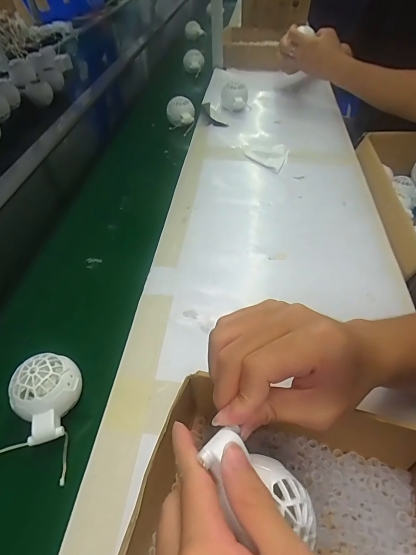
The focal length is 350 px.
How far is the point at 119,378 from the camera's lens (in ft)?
1.190

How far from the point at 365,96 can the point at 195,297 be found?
561 millimetres

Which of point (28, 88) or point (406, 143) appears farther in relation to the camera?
point (28, 88)

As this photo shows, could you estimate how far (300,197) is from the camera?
59.0cm

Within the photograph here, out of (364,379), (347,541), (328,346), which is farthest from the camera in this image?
(347,541)

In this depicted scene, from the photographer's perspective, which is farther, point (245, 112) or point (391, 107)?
point (245, 112)

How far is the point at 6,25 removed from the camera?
1148 mm

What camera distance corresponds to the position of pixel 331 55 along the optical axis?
29.97 inches

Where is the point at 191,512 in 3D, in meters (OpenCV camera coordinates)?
(-0.008, 0.109, 0.161)

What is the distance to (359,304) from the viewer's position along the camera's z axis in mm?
465

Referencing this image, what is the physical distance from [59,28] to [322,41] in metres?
1.150

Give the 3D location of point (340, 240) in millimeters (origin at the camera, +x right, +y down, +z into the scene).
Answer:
(193, -54, 509)

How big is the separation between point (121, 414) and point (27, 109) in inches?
33.23

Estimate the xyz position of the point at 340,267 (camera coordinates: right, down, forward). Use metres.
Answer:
(0.186, -0.014, 0.488)

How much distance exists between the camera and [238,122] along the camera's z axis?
0.786 metres

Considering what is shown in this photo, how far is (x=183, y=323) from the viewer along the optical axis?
0.415 metres

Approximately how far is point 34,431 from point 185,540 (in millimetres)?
216

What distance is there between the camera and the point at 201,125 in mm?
780

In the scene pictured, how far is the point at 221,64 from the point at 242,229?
72.3cm

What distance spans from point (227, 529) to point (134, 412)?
7.96 inches

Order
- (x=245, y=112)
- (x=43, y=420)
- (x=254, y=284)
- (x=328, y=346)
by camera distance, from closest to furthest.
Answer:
(x=328, y=346) < (x=43, y=420) < (x=254, y=284) < (x=245, y=112)

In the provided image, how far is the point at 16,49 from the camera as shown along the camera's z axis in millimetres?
1155

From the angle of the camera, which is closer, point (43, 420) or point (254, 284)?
point (43, 420)
